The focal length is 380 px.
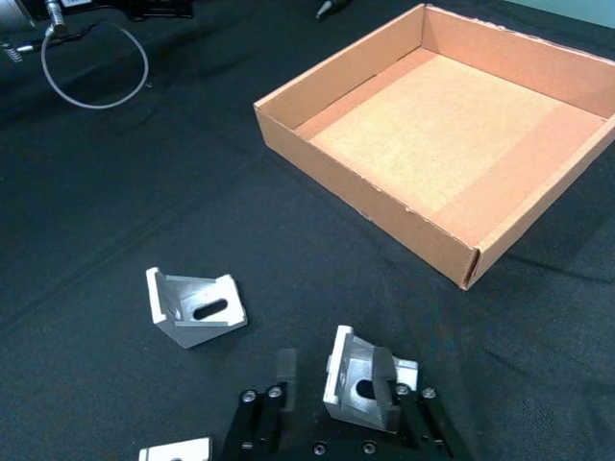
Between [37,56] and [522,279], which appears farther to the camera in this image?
[37,56]

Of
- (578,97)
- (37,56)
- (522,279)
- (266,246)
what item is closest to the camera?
(522,279)

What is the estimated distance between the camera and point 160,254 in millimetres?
265

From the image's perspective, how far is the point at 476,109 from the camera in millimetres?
312

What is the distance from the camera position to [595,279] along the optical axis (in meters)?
0.214

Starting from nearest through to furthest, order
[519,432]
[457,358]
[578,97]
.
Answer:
[519,432] → [457,358] → [578,97]

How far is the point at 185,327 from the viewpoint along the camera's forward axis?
0.663 feet

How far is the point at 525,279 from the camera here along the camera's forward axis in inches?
8.64

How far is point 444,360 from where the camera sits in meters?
0.198

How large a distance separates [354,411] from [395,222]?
0.368ft

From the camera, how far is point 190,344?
217mm

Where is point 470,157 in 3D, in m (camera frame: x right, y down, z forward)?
(0.122, -0.055, 0.280)

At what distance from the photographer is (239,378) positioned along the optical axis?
0.677ft

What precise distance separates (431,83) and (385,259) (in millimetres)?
194

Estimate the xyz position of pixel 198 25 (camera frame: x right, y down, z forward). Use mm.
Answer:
(-138, -262, 477)

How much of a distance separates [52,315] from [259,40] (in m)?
0.351

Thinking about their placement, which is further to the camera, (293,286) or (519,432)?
(293,286)

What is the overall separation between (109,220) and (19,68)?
32.9 centimetres

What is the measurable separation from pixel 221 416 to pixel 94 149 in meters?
0.278

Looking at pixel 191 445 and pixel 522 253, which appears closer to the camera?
pixel 191 445

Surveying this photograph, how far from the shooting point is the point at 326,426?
186mm

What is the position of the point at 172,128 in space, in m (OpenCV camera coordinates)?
(-0.126, -0.097, 0.354)

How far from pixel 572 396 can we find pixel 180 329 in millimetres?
198
